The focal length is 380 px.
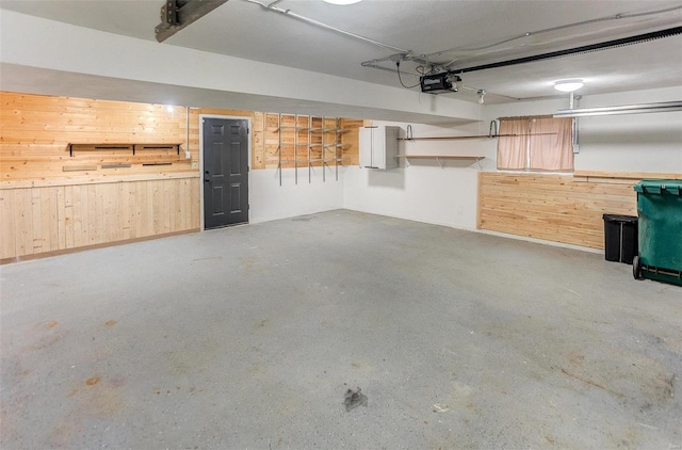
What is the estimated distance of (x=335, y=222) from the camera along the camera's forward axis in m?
7.80

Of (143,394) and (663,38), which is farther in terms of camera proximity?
(663,38)

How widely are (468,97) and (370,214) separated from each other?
3548 mm

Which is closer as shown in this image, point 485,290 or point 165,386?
point 165,386

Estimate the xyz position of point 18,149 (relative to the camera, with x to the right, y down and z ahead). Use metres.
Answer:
(-4.14, -0.96, 4.90)

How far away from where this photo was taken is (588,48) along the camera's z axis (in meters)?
3.15

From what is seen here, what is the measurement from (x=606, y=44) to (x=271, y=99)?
3021 mm

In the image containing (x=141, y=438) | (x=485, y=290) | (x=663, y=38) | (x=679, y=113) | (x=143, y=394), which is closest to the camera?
(x=141, y=438)

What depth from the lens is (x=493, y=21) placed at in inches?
101

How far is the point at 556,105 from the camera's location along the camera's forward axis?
5859 millimetres

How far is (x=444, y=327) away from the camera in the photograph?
315 cm

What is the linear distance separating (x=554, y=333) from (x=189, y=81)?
3641mm

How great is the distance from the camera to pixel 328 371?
2527 mm

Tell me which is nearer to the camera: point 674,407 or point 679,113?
point 674,407

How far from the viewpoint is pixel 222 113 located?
699 cm

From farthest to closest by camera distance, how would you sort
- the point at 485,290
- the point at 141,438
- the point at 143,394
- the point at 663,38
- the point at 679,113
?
the point at 679,113 > the point at 485,290 > the point at 663,38 > the point at 143,394 > the point at 141,438

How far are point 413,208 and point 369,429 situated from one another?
20.8 ft

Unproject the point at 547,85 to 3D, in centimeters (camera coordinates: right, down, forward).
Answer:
(263, -178, 488)

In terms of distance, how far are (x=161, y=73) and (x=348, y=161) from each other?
6.46 meters

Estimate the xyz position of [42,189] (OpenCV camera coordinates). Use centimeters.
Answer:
(-403, -48, 514)

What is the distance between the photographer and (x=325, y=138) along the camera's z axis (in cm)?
892

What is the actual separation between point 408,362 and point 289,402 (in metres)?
0.88

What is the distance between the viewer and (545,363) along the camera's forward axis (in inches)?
103
